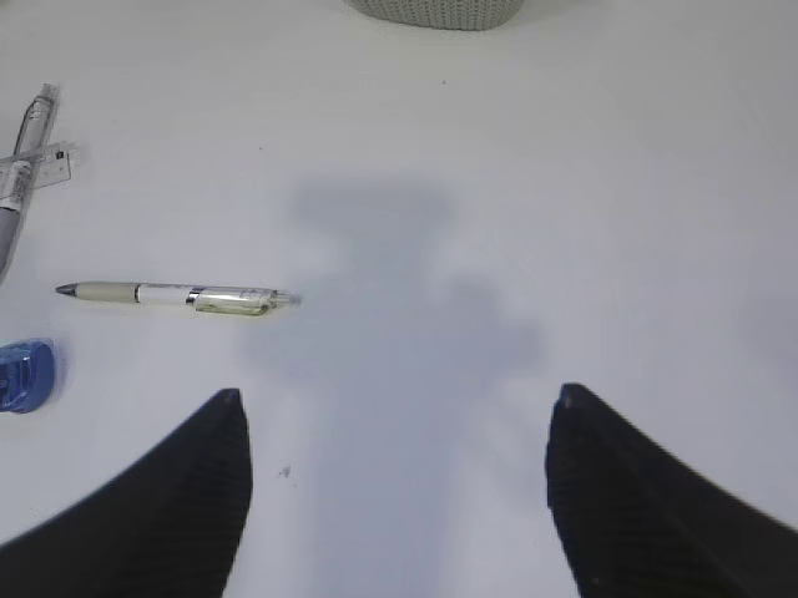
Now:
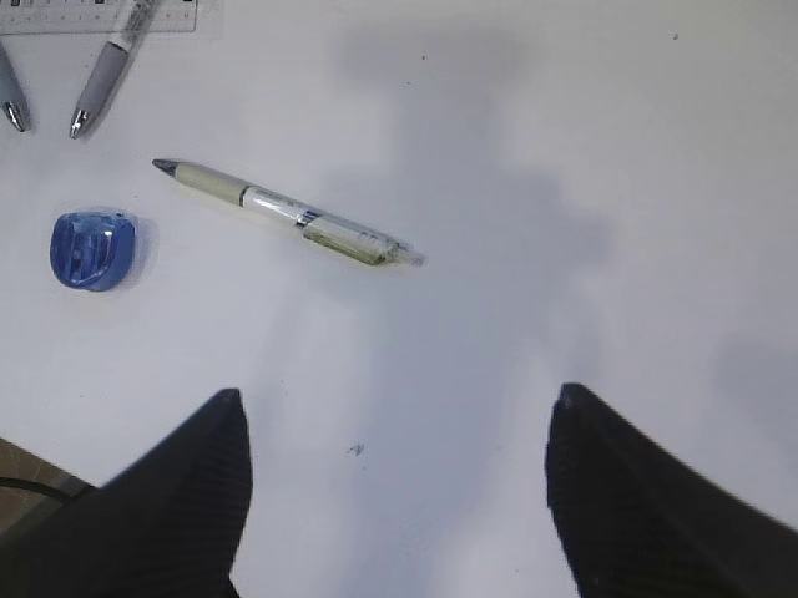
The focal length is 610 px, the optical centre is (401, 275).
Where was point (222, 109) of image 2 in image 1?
[107, 232]
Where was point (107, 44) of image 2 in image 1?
[1, 208]
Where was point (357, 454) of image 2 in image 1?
[286, 475]
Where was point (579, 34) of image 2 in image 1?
[373, 98]
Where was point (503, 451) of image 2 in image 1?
[406, 432]
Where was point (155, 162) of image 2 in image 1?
[58, 290]
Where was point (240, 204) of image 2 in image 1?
[136, 301]
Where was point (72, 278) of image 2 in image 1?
[4, 402]
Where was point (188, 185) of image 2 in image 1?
[89, 298]
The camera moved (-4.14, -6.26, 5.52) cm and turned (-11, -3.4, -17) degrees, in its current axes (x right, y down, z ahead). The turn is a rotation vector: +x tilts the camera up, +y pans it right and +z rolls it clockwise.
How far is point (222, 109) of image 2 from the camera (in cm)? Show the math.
Match in image 1: (107, 232)
Lens distortion: small
Without the rotation = (107, 232) rotated by (11, 3.4, 17) degrees = (181, 34)
Shift in y = 34 - 109 = -75 px
Pixels from centre = 34 - 275 = -241 px
Depth = (focal length × move down - pixels from centre × move ahead) / shift = (610 × (-6.26) - (-241) × 5.52) / (-75) = (-3818.6 - (-1330.32)) / (-75) = -2488.28 / (-75) = 33.2 cm
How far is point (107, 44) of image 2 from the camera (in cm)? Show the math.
Match in image 1: (1, 208)
Lens distortion: small
Without the rotation = (1, 208) rotated by (11, 3.4, 17) degrees = (84, -22)
Shift in y = -22 - 44 = -66 px
Pixels from centre = -22 - 275 = -297 px
Depth = (focal length × move down - pixels from centre × move ahead) / shift = (610 × (-6.26) - (-297) × 5.52) / (-66) = (-3818.6 - (-1639.44)) / (-66) = -2179.16 / (-66) = 33.0 cm
